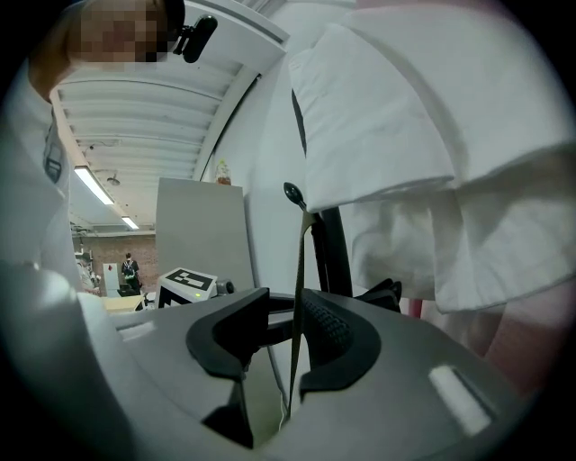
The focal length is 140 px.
How far away from the viewer does the spot at <242, 270> sit? Measure in centimetres. Answer in a sentence. -> By my estimate, the spot at <242, 270> is 60.3 centimeters from the camera.
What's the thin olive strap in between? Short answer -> The gripper's two black fingers
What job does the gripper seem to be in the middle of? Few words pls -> Handling a thin strap by a wall hook
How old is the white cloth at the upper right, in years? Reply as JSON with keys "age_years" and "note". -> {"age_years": null, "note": "can't tell the cloth's age from a photo"}
